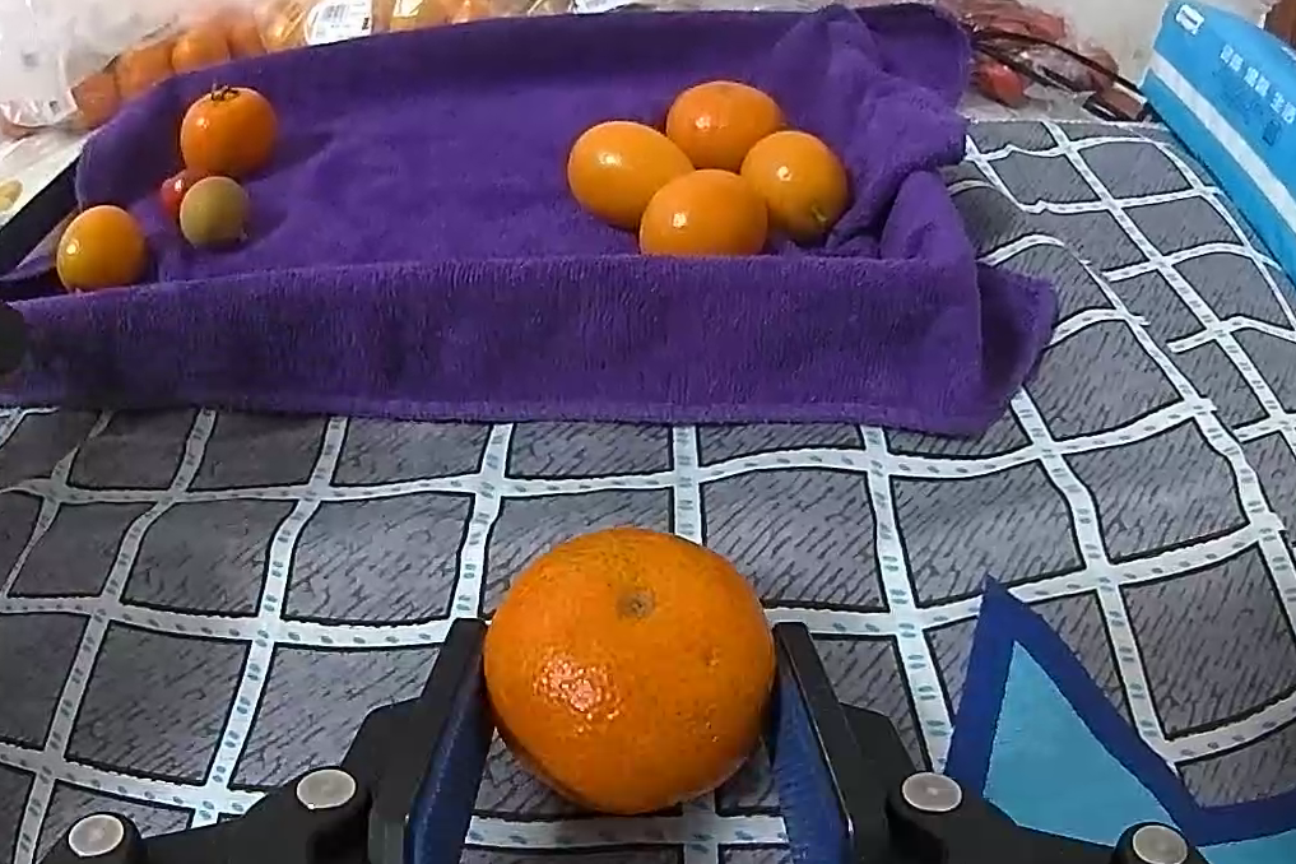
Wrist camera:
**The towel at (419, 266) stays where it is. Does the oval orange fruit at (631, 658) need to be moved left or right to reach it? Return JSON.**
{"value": "left"}

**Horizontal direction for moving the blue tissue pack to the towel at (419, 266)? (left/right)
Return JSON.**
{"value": "left"}

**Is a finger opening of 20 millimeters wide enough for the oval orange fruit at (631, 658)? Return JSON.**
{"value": false}

